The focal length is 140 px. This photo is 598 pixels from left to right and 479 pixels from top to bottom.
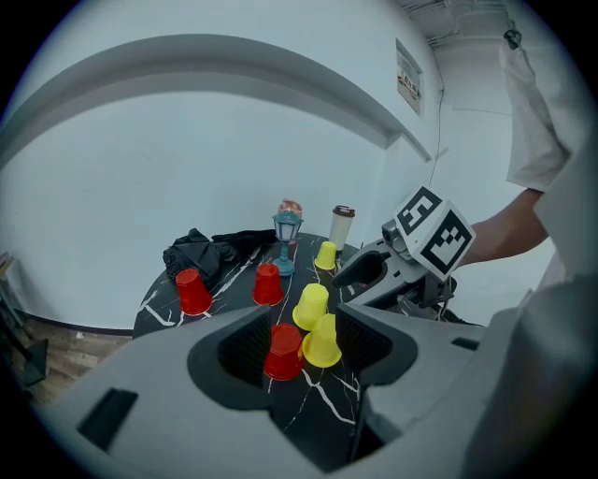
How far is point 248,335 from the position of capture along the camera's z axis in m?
0.066

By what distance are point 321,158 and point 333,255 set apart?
1.728 feet

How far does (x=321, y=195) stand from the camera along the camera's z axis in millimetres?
780

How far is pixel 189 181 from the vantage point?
45.6 cm

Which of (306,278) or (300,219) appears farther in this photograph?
(306,278)

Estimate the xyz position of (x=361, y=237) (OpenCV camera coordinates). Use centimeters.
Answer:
(50.2, 0.6, 111.4)

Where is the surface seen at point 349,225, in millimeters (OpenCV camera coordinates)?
(197, -42, 543)

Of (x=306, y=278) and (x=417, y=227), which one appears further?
(x=306, y=278)

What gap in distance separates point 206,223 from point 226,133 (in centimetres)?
38.6

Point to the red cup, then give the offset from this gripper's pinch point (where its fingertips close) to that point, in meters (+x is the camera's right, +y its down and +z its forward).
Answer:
[283,352], offset (-0.029, 0.091, 0.035)

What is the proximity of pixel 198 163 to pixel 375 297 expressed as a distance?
2.227 ft

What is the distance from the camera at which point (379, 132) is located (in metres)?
0.783

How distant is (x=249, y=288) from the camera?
0.335 metres

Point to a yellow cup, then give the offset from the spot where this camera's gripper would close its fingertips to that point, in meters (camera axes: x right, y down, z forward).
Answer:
[321,341], offset (0.023, 0.101, 0.066)

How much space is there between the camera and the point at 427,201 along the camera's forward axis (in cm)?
11.9

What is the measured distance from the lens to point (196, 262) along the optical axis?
0.294 meters

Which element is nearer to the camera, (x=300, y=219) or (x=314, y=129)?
(x=300, y=219)

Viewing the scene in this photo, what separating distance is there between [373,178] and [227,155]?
93.8 centimetres

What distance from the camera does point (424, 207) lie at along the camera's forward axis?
0.120 metres
